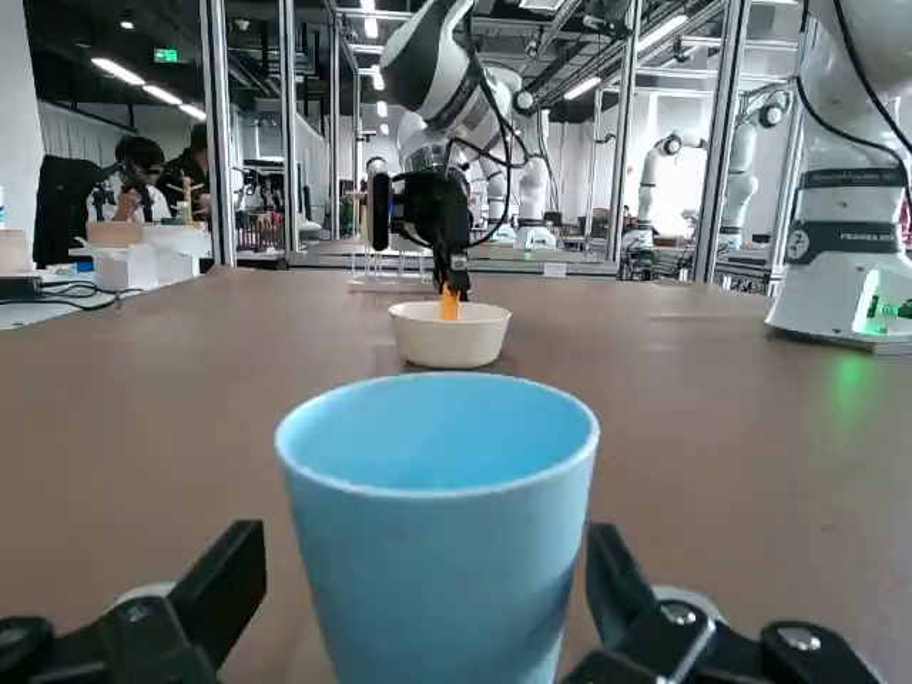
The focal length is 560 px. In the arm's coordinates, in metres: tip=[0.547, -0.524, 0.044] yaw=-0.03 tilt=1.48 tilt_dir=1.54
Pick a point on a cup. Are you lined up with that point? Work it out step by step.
Cup: pixel (436, 527)
Where the gripper would land, going straight down: (427, 677)
Gap right in the picture ≈ 0.004 m
Gap up in the picture ≈ -0.047 m (as if seen from straight overhead; perspective puts the point's pixel above the landing spot)
Picture right, in the arm's axes = (cos(yaw), sin(yaw)) = (cos(-0.03), sin(-0.03)) = (1.000, -0.030)
Picture up, in the arm's axes = (-sin(yaw), cos(yaw)) = (0.030, 1.000)
Move = gap right × picture right + gap up × picture up = 0.004 × (1.000, -0.030) + (-0.047) × (0.030, 1.000) = (0.003, -0.047) m
New position = tip + move = (0.547, -0.524) + (0.003, -0.047) = (0.550, -0.571) m
Length of the move = √(0.003² + (-0.047)²) = 0.047 m
Lined up (within 0.02 m)? 0.047 ≥ 0.02, so no
